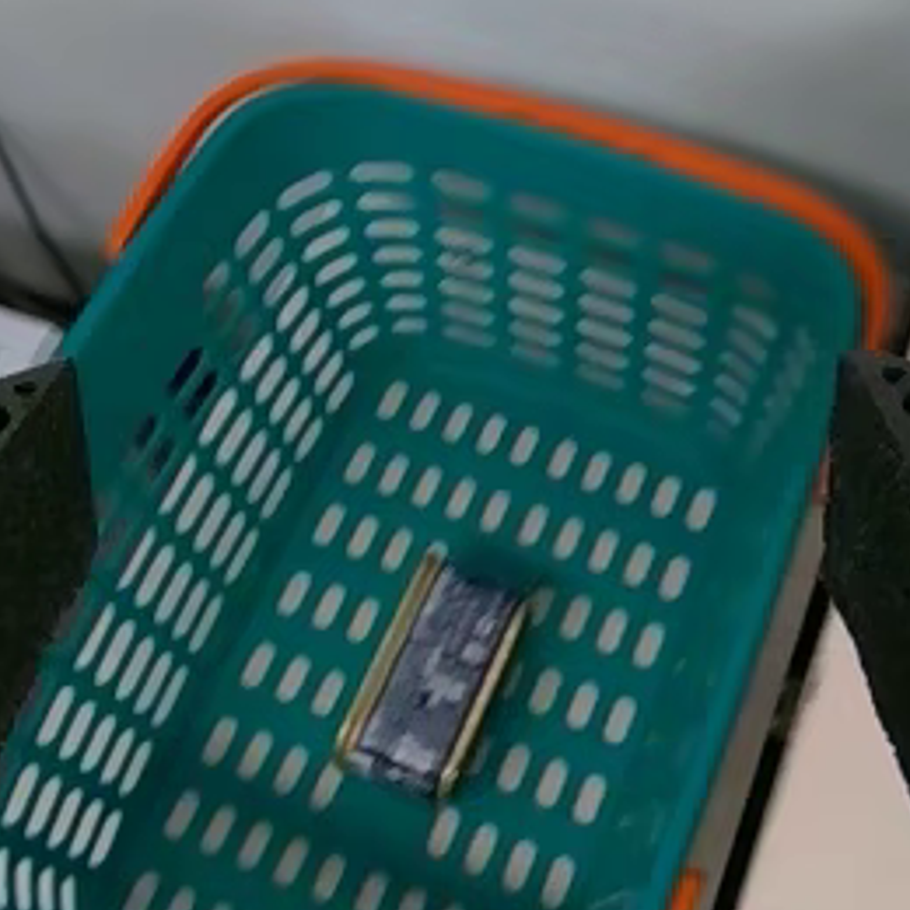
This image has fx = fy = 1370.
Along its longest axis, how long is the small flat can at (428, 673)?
It measures roughly 3.7 inches.

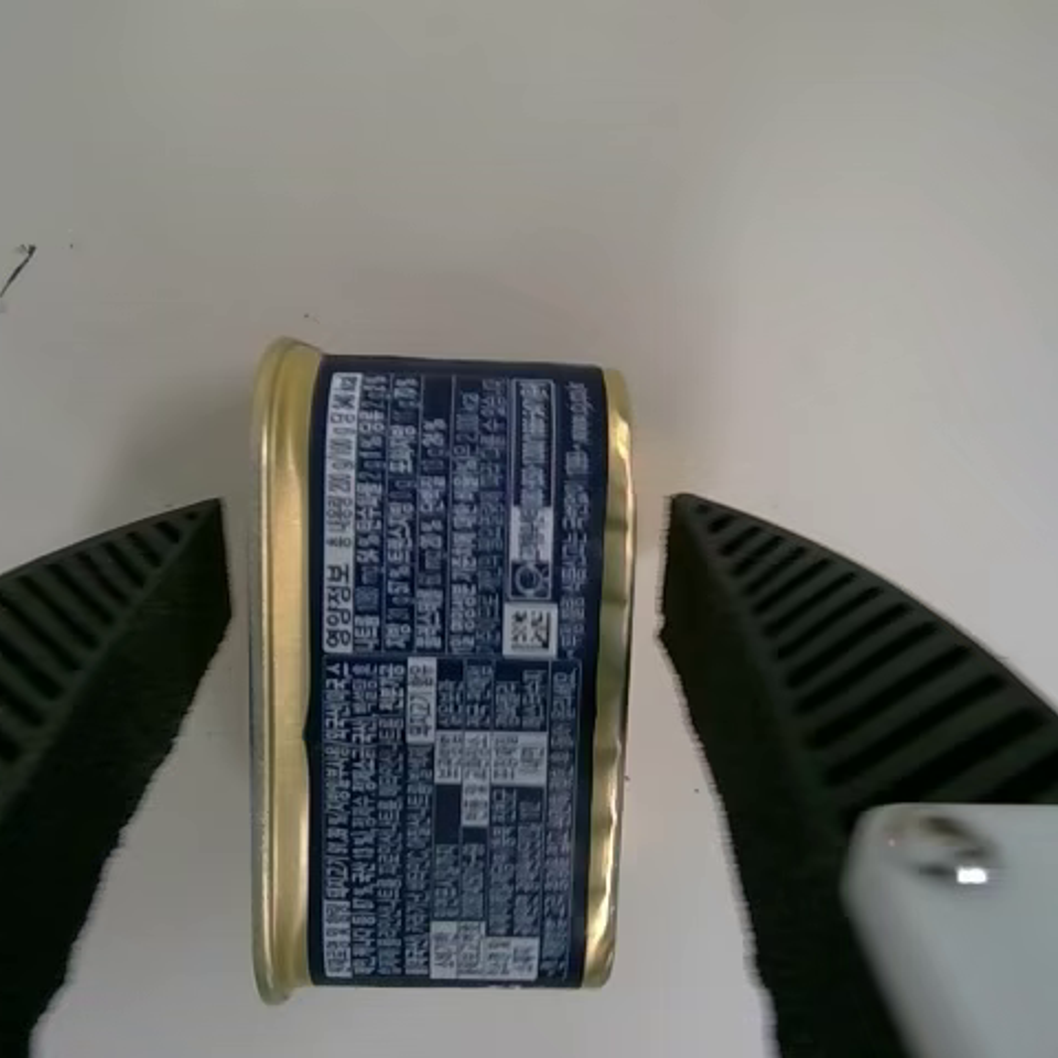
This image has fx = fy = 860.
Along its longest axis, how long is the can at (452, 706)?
It measures roughly 3.6 inches.

